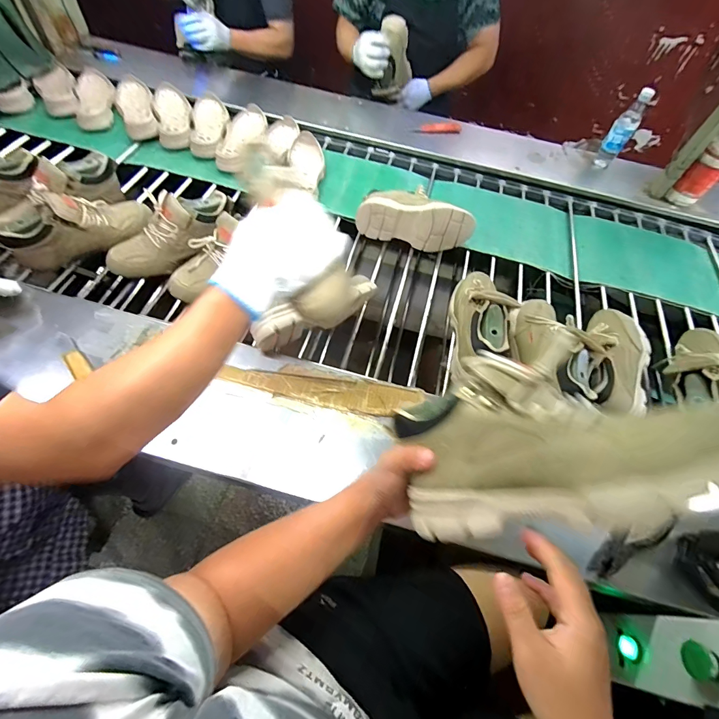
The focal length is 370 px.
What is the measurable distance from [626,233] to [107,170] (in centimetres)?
145.7

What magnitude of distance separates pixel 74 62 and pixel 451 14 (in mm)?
1414

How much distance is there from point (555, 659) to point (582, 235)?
1.16m

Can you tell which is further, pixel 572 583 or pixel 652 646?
pixel 652 646

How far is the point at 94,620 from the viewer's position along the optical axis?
20.9cm

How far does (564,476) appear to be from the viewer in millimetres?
293

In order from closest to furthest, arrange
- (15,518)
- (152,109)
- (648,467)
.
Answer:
(648,467)
(15,518)
(152,109)

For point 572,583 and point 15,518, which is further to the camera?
point 15,518

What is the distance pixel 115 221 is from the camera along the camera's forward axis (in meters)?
0.86

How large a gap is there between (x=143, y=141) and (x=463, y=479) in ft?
4.37

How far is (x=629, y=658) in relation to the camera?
56.3 cm

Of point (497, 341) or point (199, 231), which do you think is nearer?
point (497, 341)

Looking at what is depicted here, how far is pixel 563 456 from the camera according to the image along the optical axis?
0.29 meters

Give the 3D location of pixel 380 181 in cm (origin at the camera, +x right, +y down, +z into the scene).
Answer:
(6.5, -54.9, 113.3)

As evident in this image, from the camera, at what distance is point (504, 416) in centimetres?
32.3

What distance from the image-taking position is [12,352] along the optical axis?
69.1 cm

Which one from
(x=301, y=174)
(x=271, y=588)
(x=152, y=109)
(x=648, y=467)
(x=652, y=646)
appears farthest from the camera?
(x=152, y=109)

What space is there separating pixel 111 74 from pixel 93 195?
753 millimetres

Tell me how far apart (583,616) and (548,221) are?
1116 millimetres

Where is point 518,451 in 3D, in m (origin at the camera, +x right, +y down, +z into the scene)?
(0.136, 0.079, 0.315)

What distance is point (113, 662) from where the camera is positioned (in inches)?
7.21

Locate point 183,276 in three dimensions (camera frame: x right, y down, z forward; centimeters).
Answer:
(-36.0, -17.0, 75.1)

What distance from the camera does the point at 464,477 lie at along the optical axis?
13.51 inches
